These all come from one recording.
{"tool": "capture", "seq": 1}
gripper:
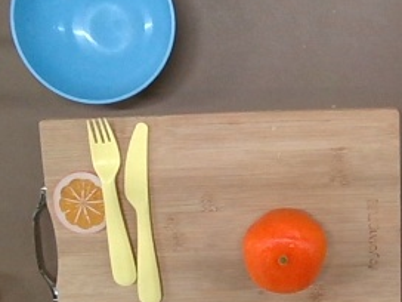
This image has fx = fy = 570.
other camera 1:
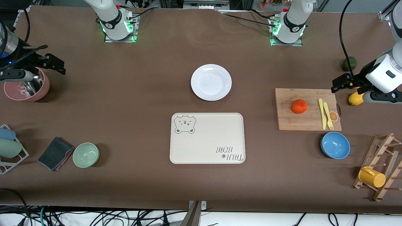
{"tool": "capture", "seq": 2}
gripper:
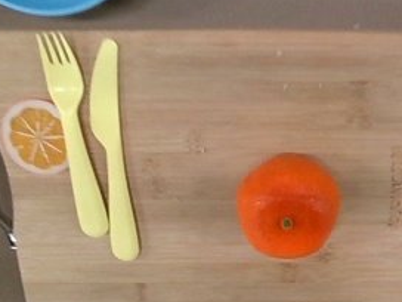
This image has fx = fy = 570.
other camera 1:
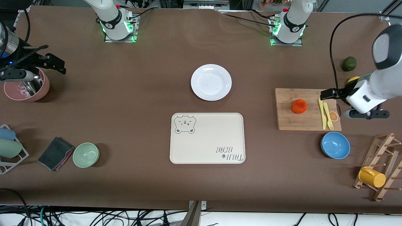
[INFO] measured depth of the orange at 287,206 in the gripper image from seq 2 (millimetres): 388
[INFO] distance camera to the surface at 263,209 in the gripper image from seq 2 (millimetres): 392
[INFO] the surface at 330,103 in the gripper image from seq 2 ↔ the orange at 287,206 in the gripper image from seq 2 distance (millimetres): 86
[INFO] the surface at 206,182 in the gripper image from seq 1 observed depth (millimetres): 543
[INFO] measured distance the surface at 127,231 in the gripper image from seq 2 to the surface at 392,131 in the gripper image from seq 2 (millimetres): 222
